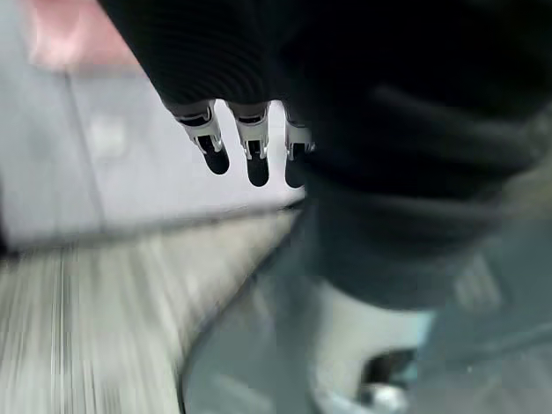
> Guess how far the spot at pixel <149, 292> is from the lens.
About 23.8 inches
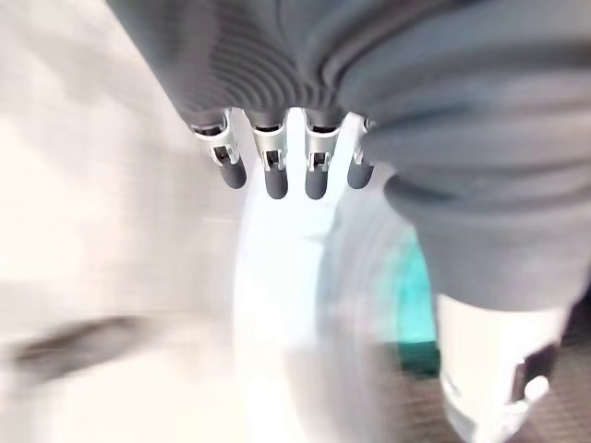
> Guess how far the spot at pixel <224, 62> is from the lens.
About 2.8 inches
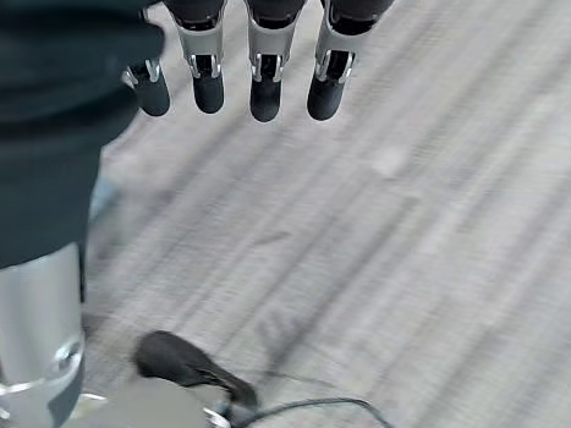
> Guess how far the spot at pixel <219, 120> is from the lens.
About 23.8 inches
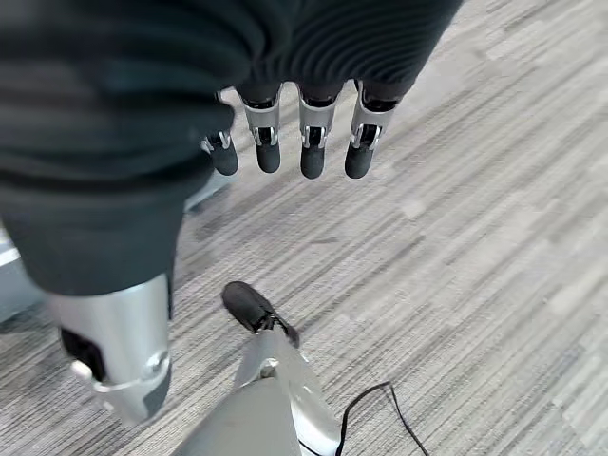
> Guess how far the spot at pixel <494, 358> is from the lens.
About 24.7 inches
